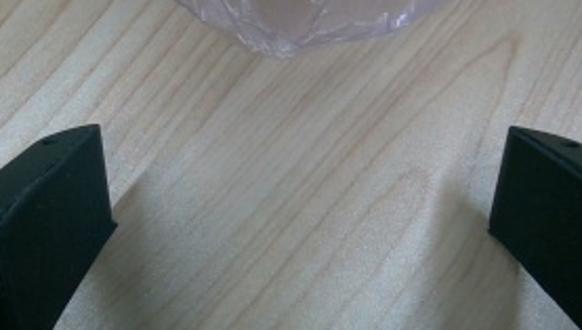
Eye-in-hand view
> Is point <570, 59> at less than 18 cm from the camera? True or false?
true
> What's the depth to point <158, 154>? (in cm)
10.5 cm
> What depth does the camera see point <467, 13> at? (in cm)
12.6 cm
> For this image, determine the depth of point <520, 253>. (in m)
0.091 m
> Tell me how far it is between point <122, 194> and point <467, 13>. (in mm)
102 mm
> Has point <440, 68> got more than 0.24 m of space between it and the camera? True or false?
false
